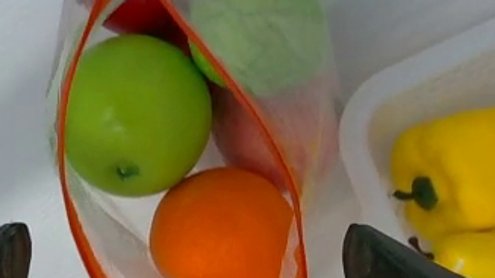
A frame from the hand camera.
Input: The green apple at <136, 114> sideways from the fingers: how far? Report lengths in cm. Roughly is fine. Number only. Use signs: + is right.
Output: -2
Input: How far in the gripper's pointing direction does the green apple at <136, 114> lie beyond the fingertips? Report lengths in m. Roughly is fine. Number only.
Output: 0.11
